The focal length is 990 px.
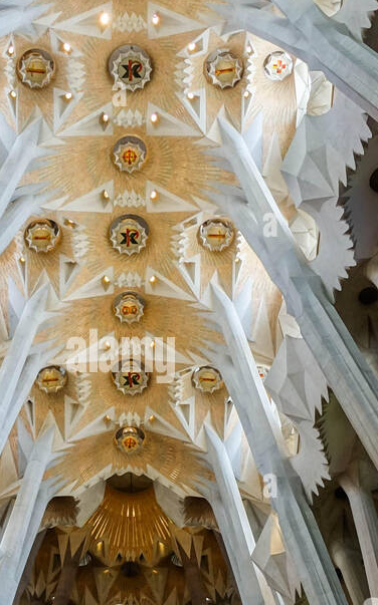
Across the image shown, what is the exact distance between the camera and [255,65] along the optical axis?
729 inches

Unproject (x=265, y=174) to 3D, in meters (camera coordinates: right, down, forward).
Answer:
(1.30, -2.18, 17.54)

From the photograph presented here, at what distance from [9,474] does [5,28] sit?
8791 millimetres

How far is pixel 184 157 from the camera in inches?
765

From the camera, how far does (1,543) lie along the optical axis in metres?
18.4

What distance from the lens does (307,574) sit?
45.6ft

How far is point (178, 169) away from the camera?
64.3 feet

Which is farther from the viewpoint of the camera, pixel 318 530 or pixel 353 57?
pixel 318 530

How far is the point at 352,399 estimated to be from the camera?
1207cm

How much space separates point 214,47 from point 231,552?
954 cm

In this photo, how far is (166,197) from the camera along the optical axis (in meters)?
20.0

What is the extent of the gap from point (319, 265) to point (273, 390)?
3.00 meters

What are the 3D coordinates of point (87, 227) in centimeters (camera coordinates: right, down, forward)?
(-204, -150, 2020)

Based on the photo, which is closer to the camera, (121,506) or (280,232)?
(280,232)

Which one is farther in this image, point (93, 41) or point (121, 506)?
point (121, 506)

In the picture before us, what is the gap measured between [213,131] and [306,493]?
713 centimetres

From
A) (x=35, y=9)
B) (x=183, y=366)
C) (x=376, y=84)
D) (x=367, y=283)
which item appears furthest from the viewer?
(x=183, y=366)

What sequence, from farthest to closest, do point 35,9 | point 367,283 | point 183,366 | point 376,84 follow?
1. point 183,366
2. point 35,9
3. point 367,283
4. point 376,84

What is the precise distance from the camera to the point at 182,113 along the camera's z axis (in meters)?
19.1

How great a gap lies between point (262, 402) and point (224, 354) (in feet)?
8.57

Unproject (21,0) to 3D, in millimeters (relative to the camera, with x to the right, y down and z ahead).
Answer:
(-2787, -4981, 16910)

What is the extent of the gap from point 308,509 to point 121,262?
7674 millimetres

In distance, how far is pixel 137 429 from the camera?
887 inches
